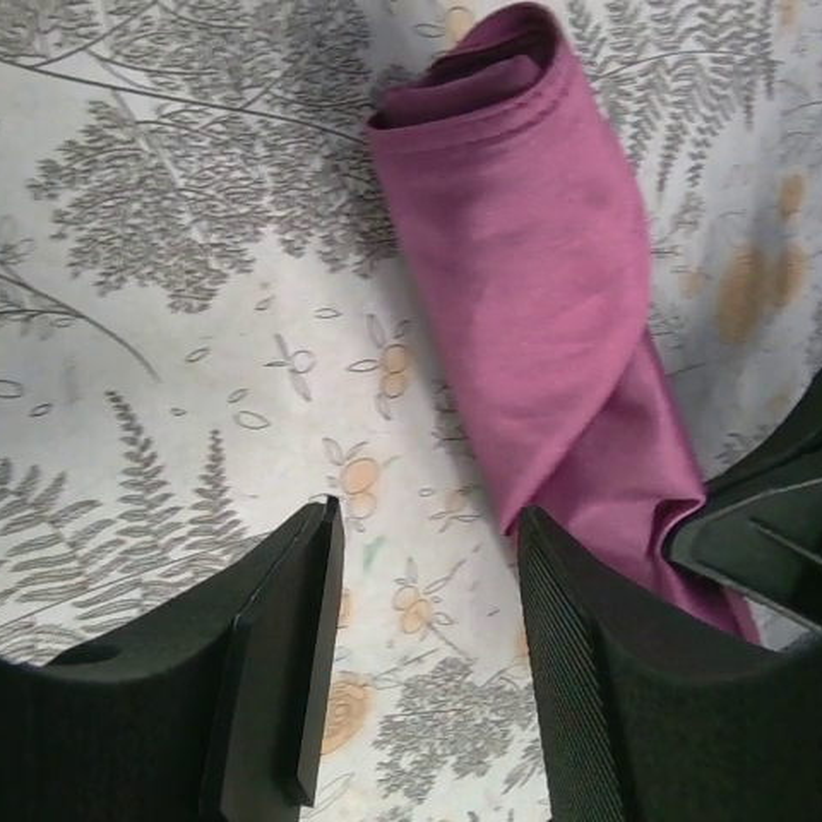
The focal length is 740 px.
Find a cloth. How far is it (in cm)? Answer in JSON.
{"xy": [509, 184], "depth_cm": 17.3}
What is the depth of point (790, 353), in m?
0.383
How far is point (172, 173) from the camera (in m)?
0.168
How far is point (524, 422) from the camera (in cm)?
22.1
